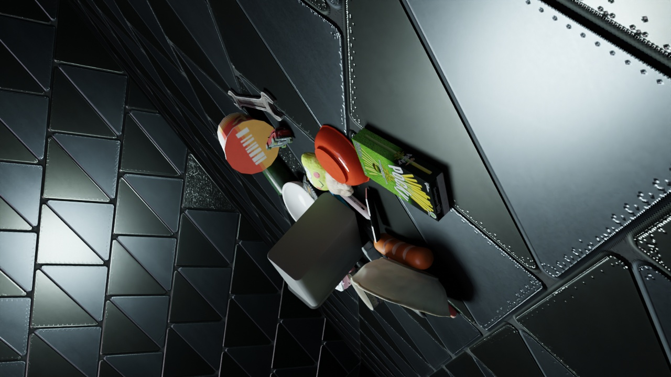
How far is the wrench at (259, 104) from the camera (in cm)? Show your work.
Edge pixels: (228, 94), (281, 113)
Physical size across the line of sight ~ 12.2 cm
Size in pixels = sqrt((281 - 228)**2 + (113 - 94)**2) = 56 px
Focal length ~ 480 px
Depth = focal length * physical size / size in pixels = 480 * 12.2 / 56 = 104.6 cm
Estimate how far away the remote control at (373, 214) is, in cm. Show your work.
Edge pixels: (367, 187), (377, 241)
Physical size across the line of sight ~ 10.0 cm
Size in pixels = sqrt((377 - 367)**2 + (241 - 187)**2) = 55 px
Depth = focal length * physical size / size in pixels = 480 * 10.0 / 55 = 87.3 cm
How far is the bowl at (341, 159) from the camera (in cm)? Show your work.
Edge pixels: (323, 125), (352, 186)
Physical size across the line of sight ~ 11.4 cm
Size in pixels = sqrt((352 - 323)**2 + (186 - 125)**2) = 68 px
Depth = focal length * physical size / size in pixels = 480 * 11.4 / 68 = 80.5 cm
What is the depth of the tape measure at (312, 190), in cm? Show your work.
Edge pixels: (302, 177), (319, 196)
Physical size across the line of sight ~ 5.5 cm
Size in pixels = sqrt((319 - 302)**2 + (196 - 177)**2) = 25 px
Depth = focal length * physical size / size in pixels = 480 * 5.5 / 25 = 105.6 cm
